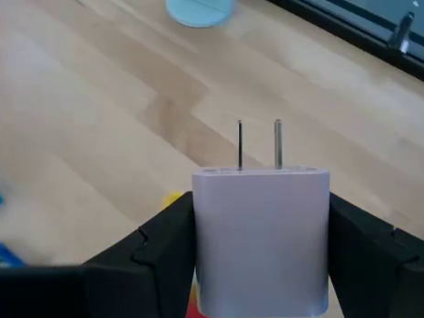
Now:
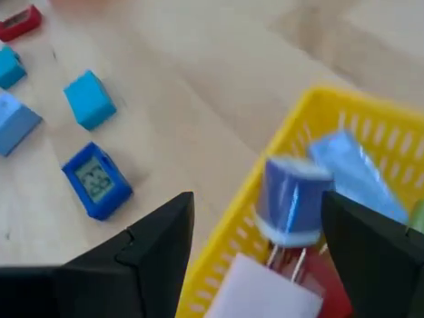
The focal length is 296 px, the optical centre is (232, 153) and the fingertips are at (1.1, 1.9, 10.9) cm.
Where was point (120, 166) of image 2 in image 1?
[22, 256]
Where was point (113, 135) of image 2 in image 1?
[2, 224]
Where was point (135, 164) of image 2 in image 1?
[35, 251]
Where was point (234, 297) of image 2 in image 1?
out of view
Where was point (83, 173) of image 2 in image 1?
out of view
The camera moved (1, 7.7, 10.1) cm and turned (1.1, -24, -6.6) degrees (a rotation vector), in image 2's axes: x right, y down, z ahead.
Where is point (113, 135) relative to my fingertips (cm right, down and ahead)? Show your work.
Same point in image 1: (2, 224)
Lens distortion: small
Corrected for the turn = (2, 224) rotated by (-1.1, 24, 6.6) degrees = (153, 200)
Shift in y = 200 − 135 = 65 px
Pixels from centre = 200 − 153 = 47 px
Depth = (focal length × move down − pixels from centre × move ahead) / shift = (296 × 7.7 − 47 × 10.1) / 65 = (2279.2 − 474.7) / 65 = 1804.5 / 65 = 27.8 cm
Right of the camera ≈ -11.3 cm
Down from the camera ≈ -1.7 cm
From the fingertips = (right, down, depth) − fingertips = (-11.3, -1.7, 27.8) − (1.1, 1.9, 10.9) = (-12.4, -3.6, 16.9) cm
Would closing now pinch that exact spot? no
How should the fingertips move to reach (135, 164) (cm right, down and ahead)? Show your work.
Same point in image 1: (35, 251)
Lens distortion: small
Corrected for the turn = (35, 251) rotated by (-1.1, 24, 6.6) degrees = (173, 228)
Shift in y = 228 − 164 = 64 px
Pixels from centre = 228 − 153 = 75 px
Depth = (focal length × move down − pixels from centre × move ahead) / shift = (296 × 7.7 − 75 × 10.1) / 64 = (2279.2 − 757.5) / 64 = 1521.7 / 64 = 23.8 cm
Right of the camera = (x − centre x) × depth / focal length = (135 − 232) × 23.8 / 296 = -7.8 cm
Down from the camera = (y − centre y) × depth / focal length = (164 − 153) × 23.8 / 296 = 0.9 cm
From the fingertips = (right, down, depth) − fingertips = (-7.8, 0.9, 23.8) − (1.1, 1.9, 10.9) = (-8.9, -1.0, 12.9) cm
Would closing now pinch that exact spot? no
